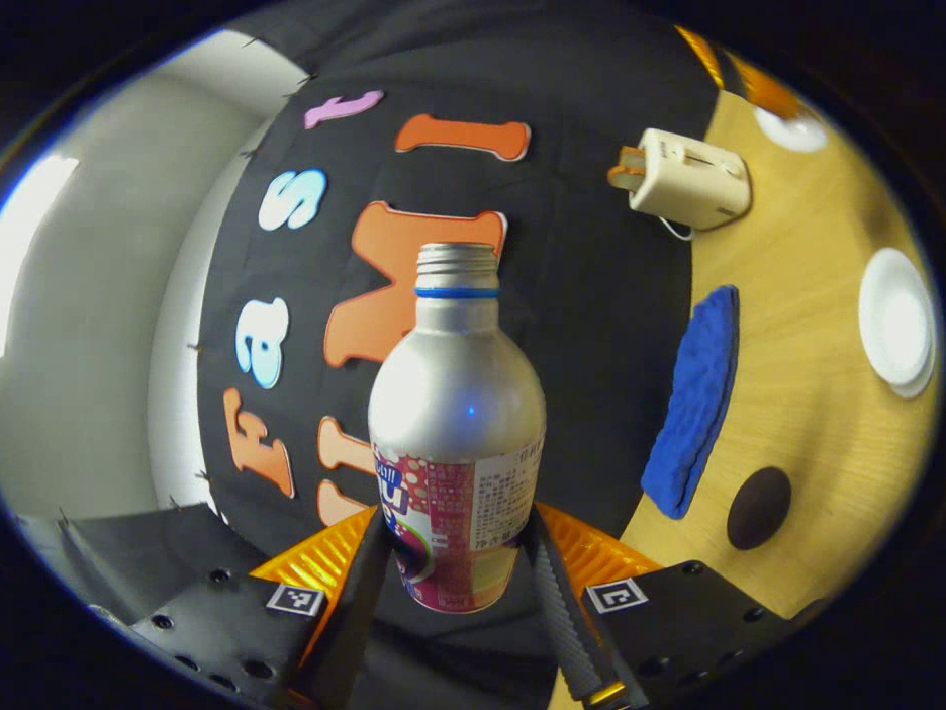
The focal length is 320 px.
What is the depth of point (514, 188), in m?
0.516
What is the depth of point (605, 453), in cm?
51.5
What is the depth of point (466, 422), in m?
0.090
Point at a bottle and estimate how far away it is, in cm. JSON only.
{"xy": [456, 397], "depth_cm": 9.2}
